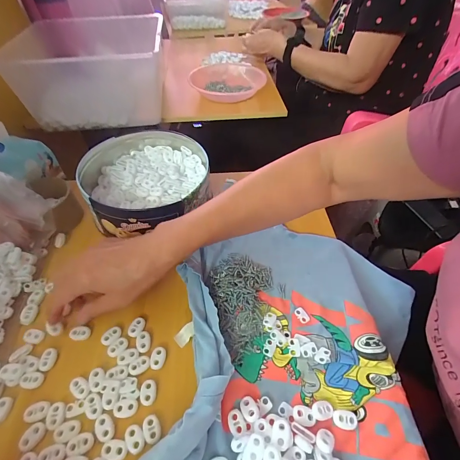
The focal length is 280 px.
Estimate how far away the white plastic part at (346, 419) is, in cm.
26.0
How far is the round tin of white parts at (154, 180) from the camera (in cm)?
43.8
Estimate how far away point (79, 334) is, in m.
0.31
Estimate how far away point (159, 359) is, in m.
0.30
